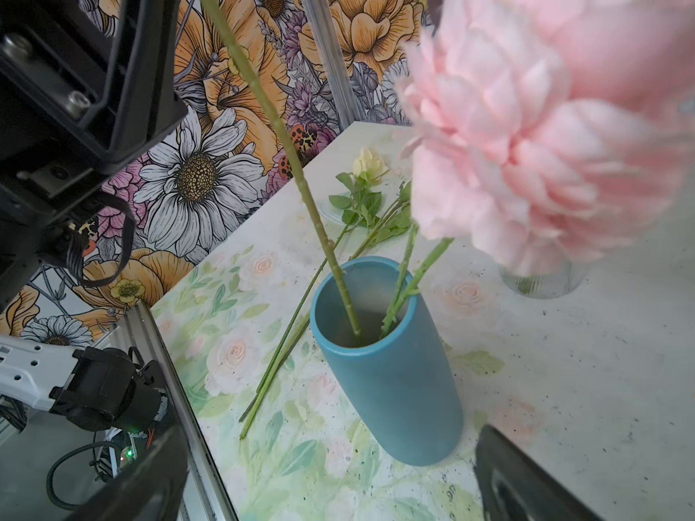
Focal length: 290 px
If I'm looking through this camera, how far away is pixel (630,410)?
I'd say 28 cm.

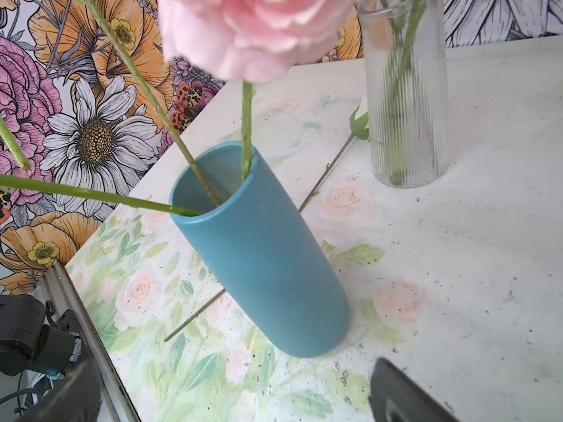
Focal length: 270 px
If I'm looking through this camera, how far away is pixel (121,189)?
I'd say 70 cm.

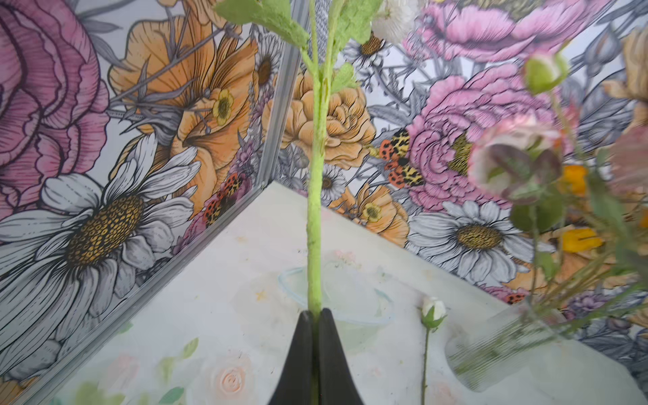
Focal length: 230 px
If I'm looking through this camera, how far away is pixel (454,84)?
I'd say 50 cm.

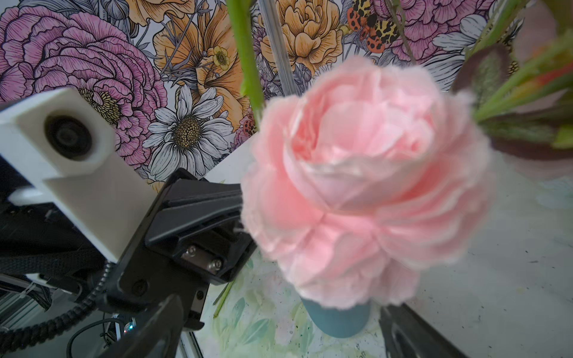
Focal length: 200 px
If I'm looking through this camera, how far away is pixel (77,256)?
I'd say 15 cm.

